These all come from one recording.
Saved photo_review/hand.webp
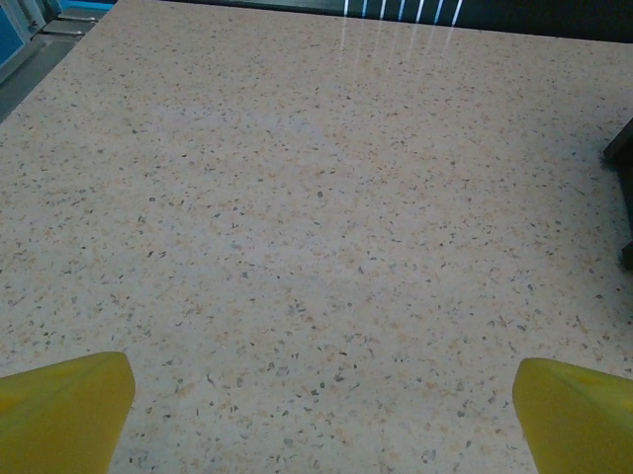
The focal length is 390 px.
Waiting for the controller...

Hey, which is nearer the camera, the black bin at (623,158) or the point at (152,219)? the point at (152,219)
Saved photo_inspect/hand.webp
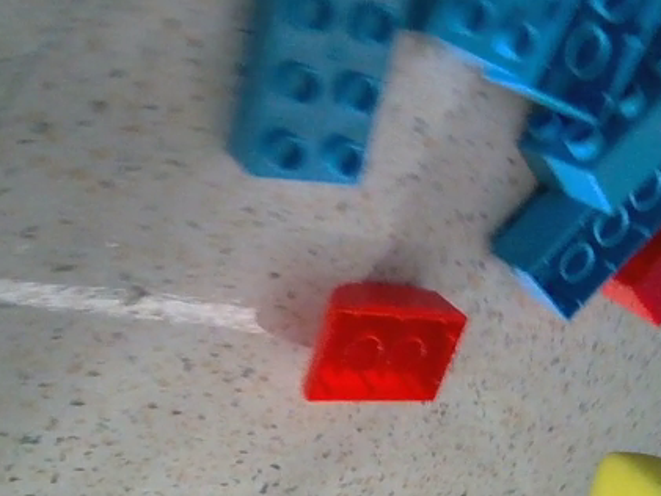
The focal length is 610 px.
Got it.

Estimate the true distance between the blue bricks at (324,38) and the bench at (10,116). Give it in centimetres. 7.5 centimetres
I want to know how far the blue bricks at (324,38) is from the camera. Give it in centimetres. 14.0 centimetres
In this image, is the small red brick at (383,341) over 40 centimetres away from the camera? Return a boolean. false
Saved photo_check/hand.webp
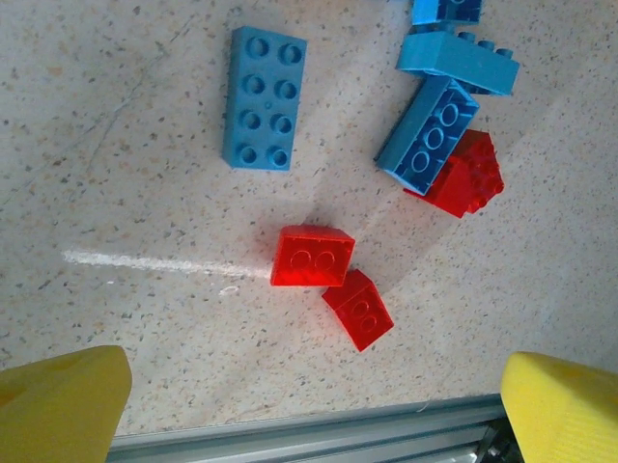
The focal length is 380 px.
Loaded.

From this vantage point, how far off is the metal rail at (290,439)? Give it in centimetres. 30.3 centimetres
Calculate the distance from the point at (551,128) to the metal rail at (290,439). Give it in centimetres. 32.6 centimetres
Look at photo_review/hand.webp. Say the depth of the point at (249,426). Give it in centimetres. 15.5 centimetres
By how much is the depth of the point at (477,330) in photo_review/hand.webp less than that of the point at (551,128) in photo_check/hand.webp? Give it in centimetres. 11.0 centimetres
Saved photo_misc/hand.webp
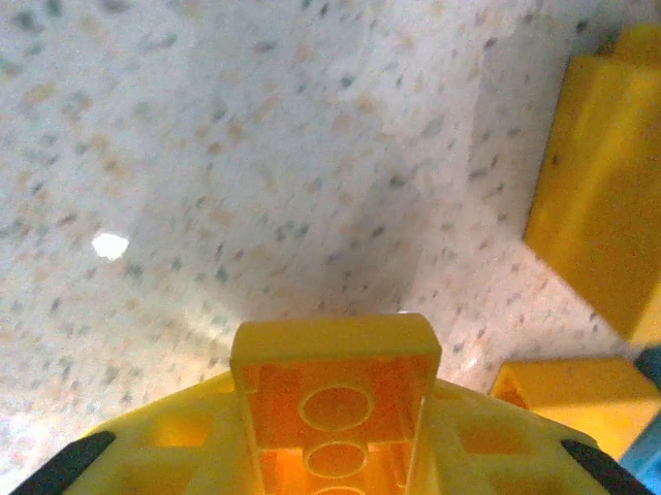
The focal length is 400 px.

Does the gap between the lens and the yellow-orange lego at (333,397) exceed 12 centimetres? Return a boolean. false
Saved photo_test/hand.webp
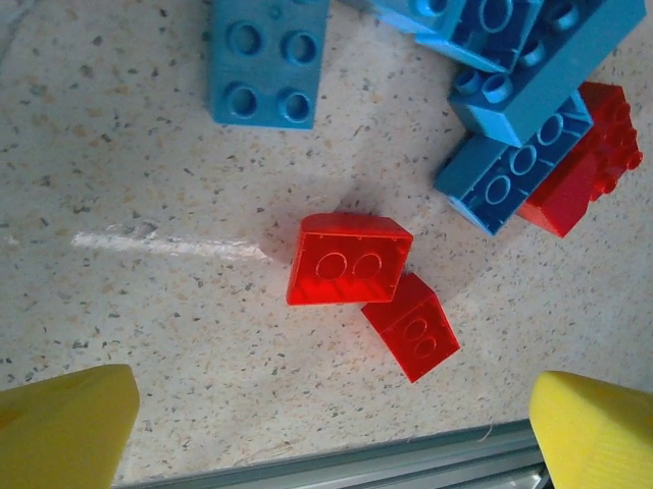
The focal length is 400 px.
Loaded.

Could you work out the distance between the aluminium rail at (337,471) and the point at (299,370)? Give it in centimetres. 10.6 centimetres
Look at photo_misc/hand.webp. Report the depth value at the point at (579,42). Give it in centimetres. 6.7 centimetres
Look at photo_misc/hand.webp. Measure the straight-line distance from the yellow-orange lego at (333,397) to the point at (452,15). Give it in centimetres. 6.7 centimetres
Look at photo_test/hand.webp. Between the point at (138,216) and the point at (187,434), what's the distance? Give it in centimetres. 11.9 centimetres
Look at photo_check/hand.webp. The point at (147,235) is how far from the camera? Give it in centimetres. 19.8 centimetres
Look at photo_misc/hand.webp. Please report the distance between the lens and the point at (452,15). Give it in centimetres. 6.3 centimetres
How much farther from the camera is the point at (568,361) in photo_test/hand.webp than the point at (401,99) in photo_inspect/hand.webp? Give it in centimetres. 13.2 centimetres
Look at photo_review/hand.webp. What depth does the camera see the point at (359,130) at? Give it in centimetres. 27.4 centimetres
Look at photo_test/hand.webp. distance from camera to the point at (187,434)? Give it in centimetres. 19.5 centimetres
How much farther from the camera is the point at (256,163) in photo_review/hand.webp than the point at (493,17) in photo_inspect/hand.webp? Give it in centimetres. 9.5 centimetres
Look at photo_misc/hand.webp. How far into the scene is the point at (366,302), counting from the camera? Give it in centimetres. 9.2 centimetres
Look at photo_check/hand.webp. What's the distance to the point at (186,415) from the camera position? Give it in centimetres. 25.1 centimetres
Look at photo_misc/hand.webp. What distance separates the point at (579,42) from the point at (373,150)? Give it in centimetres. 3.9 centimetres
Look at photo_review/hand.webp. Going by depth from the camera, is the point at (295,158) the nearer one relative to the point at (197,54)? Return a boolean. true
